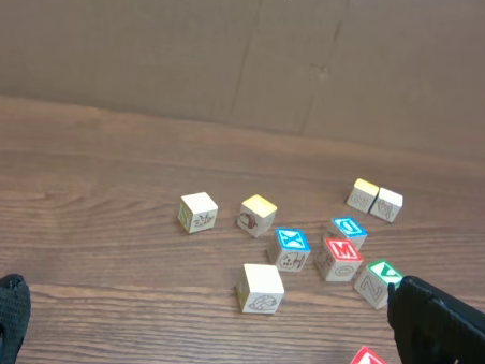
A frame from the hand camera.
(1) To nudge the bird block at pixel (290, 247) with the gripper, which way should the gripper head, right or left, from the camera's view? Format: JSON
Solution: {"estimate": "right"}
(2) In the camera image, which side of the pale wooden block at pixel (260, 287), left or right, is the one nearer the gripper? Format: JSON
Solution: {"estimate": "left"}
